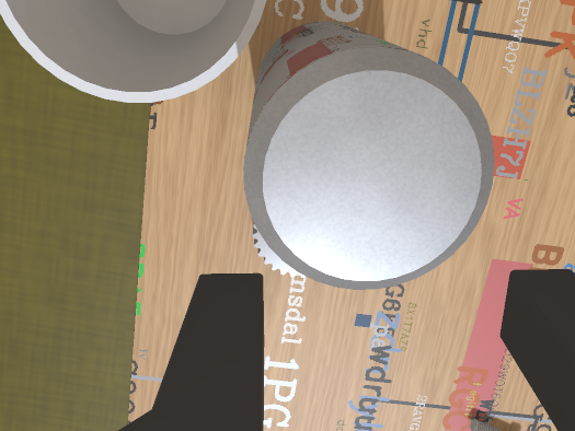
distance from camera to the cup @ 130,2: 24 centimetres.
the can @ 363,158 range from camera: 13 centimetres.
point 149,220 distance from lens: 27 centimetres.
